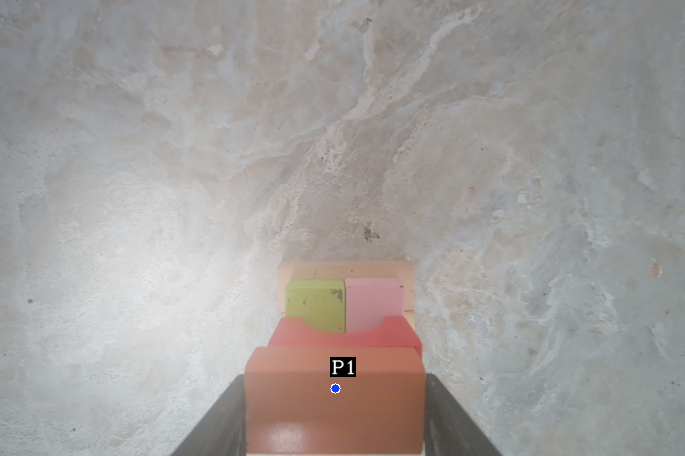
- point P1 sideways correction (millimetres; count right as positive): 1
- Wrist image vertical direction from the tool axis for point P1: up
